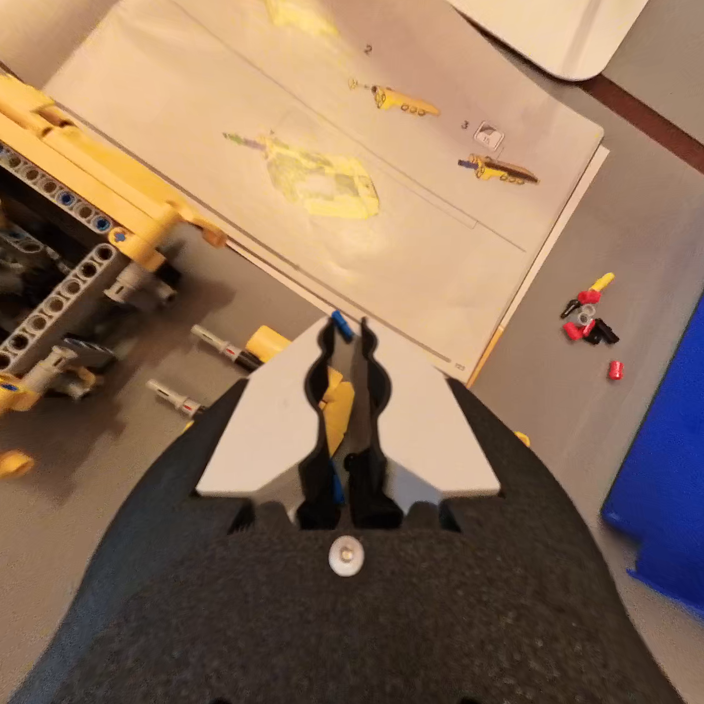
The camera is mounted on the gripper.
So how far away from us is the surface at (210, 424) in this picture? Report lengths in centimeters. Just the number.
7.9
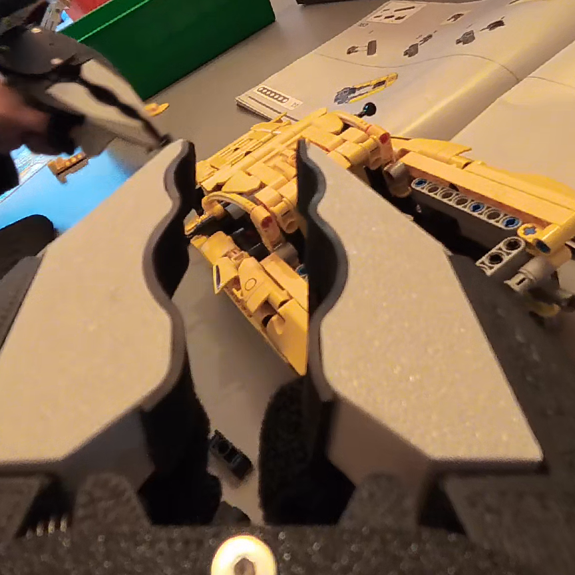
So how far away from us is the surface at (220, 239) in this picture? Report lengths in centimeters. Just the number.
27.3
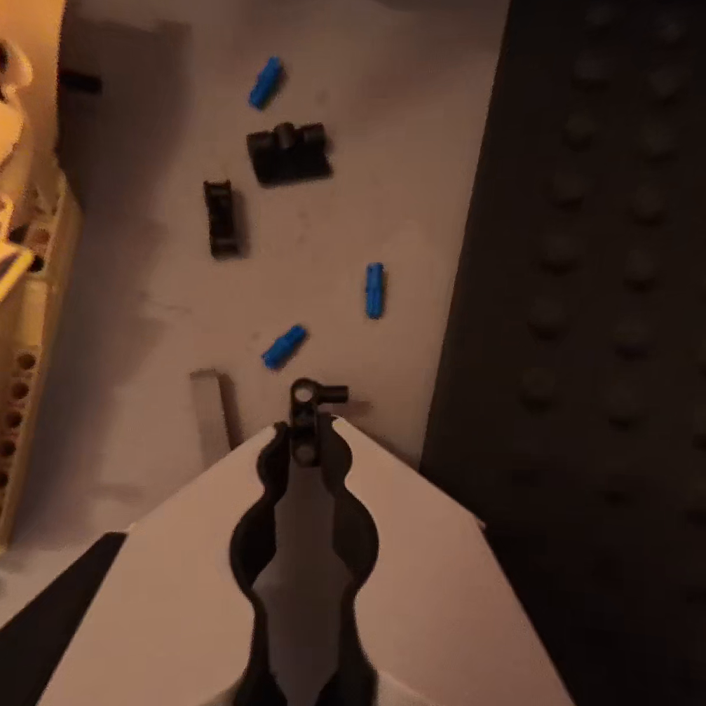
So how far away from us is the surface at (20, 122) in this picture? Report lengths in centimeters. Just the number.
13.2
